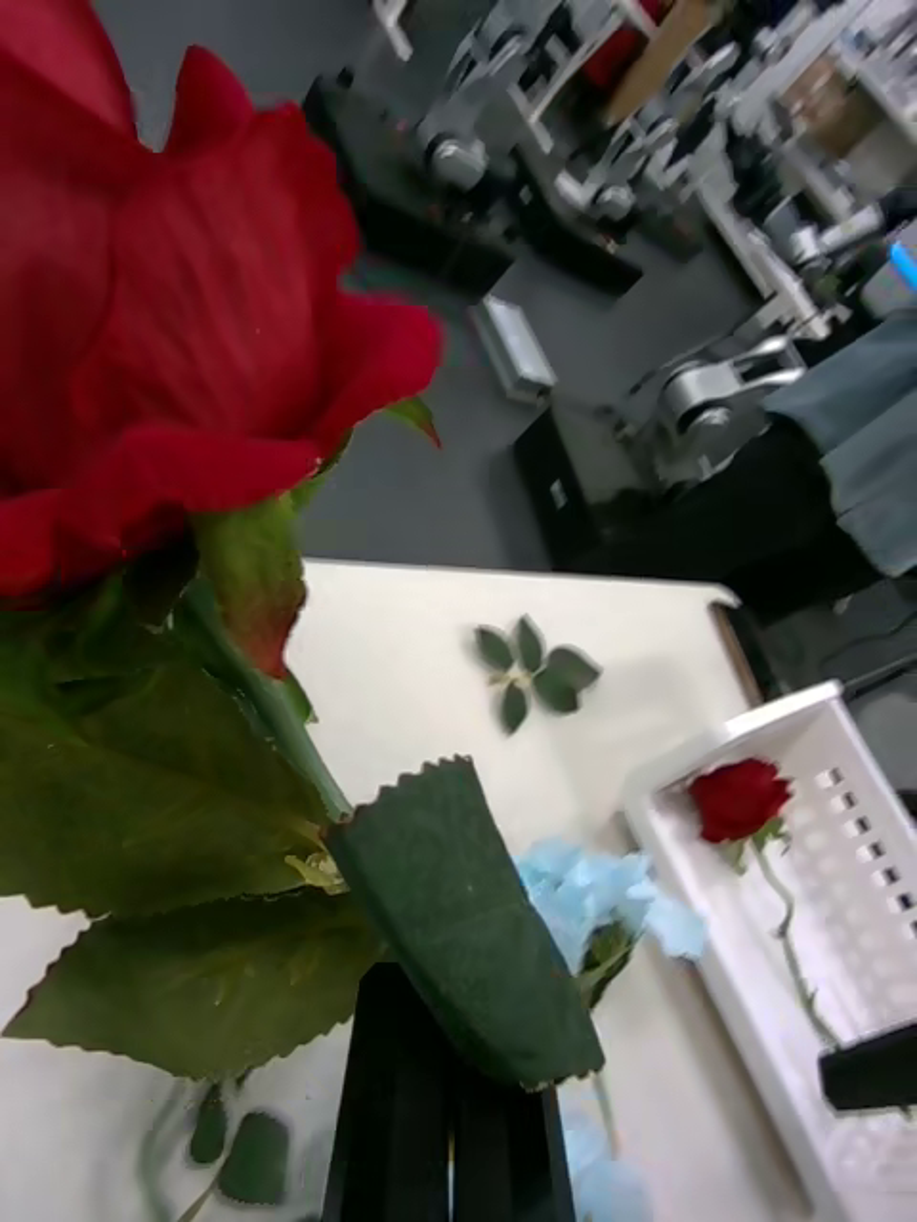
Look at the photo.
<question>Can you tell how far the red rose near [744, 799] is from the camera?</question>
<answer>62.3 centimeters</answer>
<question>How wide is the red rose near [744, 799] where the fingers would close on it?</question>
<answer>5.8 centimeters</answer>
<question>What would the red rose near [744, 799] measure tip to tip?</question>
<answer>8.2 centimeters</answer>
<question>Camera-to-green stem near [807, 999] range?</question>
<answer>62.6 centimeters</answer>
